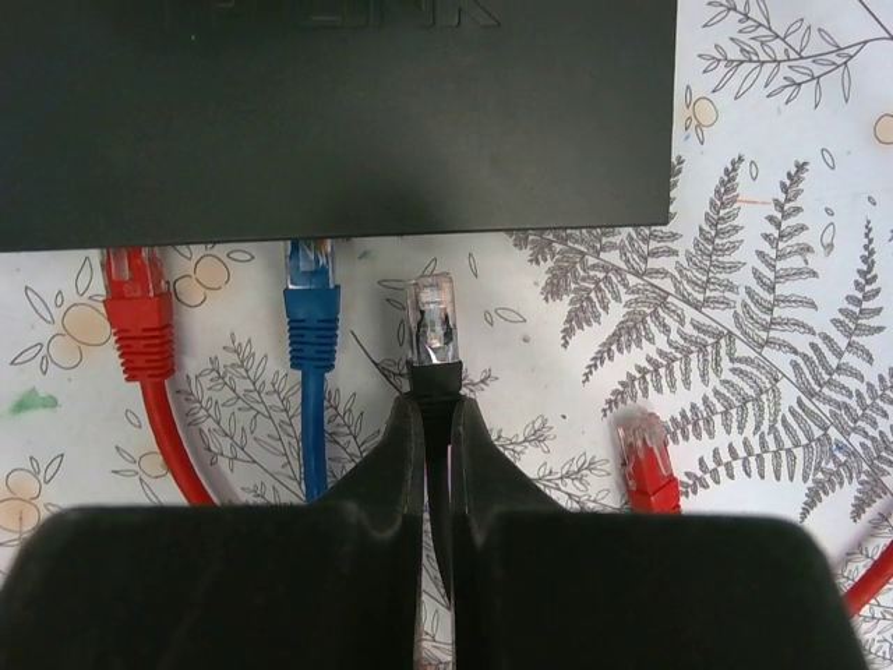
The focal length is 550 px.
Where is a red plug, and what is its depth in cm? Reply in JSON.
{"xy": [652, 487], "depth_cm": 15.9}
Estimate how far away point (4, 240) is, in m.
0.118
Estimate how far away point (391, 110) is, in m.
0.120
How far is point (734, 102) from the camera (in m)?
0.151
